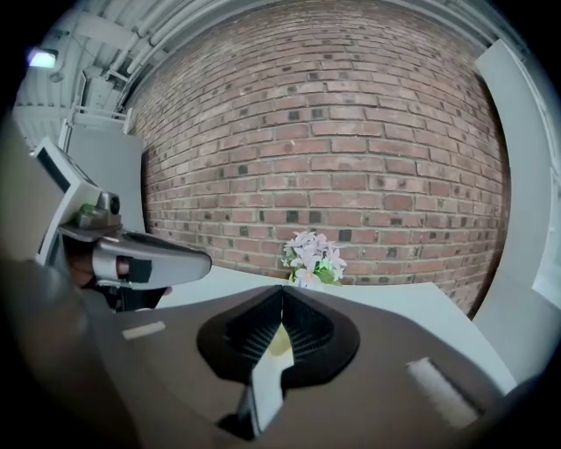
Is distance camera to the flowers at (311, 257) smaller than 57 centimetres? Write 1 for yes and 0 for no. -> 1
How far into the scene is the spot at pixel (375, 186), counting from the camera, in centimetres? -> 35 centimetres
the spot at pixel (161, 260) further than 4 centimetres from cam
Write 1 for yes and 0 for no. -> 1
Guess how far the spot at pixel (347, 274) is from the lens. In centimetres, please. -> 42 centimetres
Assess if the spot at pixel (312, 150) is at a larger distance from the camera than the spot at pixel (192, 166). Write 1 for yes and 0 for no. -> 0
